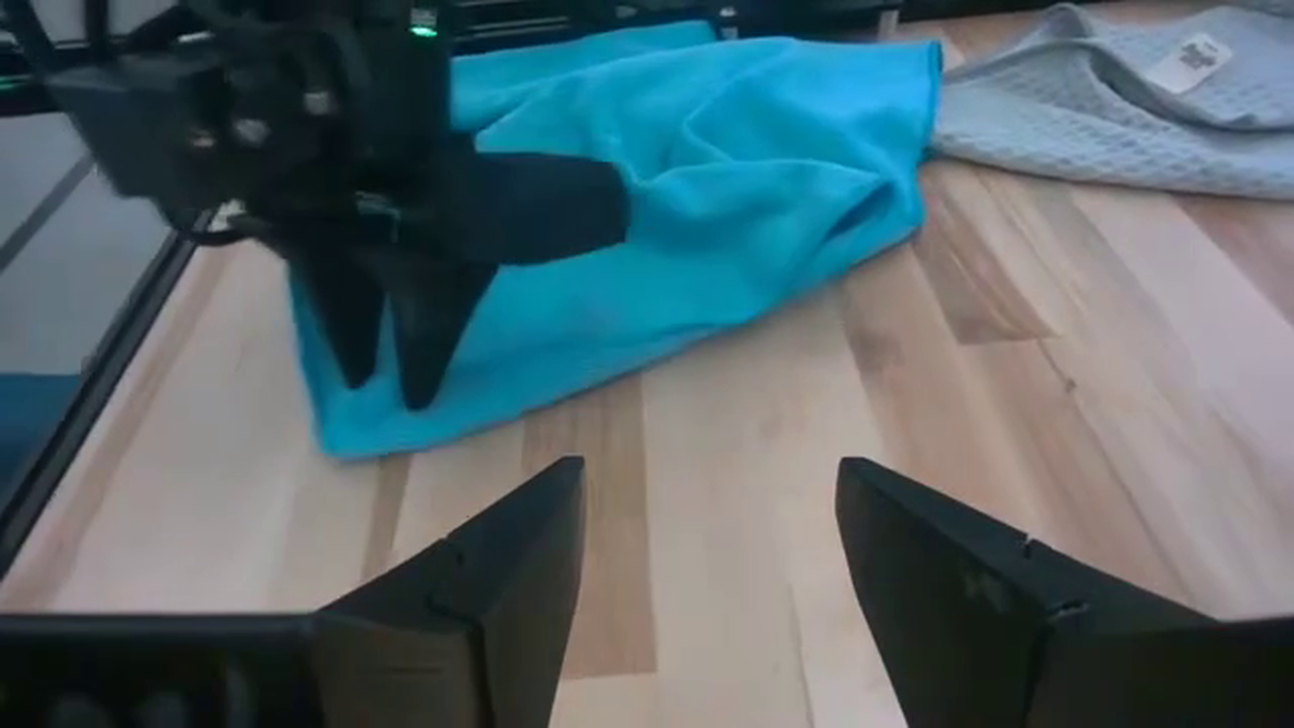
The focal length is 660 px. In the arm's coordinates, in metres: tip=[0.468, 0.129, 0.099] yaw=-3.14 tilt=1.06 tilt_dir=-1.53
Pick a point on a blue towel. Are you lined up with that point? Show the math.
Blue towel: at (668, 183)
Going straight down, the gripper lands at: (708, 676)
Offset right in the picture ≈ -0.008 m
Offset up in the picture ≈ 0.184 m
Picture right, in the arm's axes = (cos(yaw), sin(yaw)) = (cos(-3.14), sin(-3.14)) = (-1.000, -0.002)
Picture up, in the arm's axes = (-sin(yaw), cos(yaw)) = (0.002, -1.000)
Move = offset right · picture right + offset up · picture up = -0.008 · (-1.000, -0.002) + 0.184 · (0.002, -1.000) = (0.008, -0.184) m
New position = tip + move = (0.468, 0.129) + (0.008, -0.184) = (0.476, -0.055) m
Distance to move = √(0.008² + (-0.184)²) = 0.184 m
Lined up (within 0.02 m)? 0.184 ≥ 0.02, so no
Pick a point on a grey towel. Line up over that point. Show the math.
Grey towel: at (1133, 102)
Going straight down, the gripper lands at: (708, 676)
Offset right in the picture ≈ 0.245 m
Offset up in the picture ≈ 0.284 m
Picture right, in the arm's axes = (cos(yaw), sin(yaw)) = (cos(-3.14), sin(-3.14)) = (-1.000, -0.002)
Picture up, in the arm's axes = (-sin(yaw), cos(yaw)) = (0.002, -1.000)
Move = offset right · picture right + offset up · picture up = 0.245 · (-1.000, -0.002) + 0.284 · (0.002, -1.000) = (-0.244, -0.284) m
New position = tip + move = (0.468, 0.129) + (-0.244, -0.284) = (0.224, -0.155) m
Distance to move = √((-0.244)² + (-0.284)²) = 0.374 m
Lined up already (within 0.02 m)? 0.374 ≥ 0.02, so no
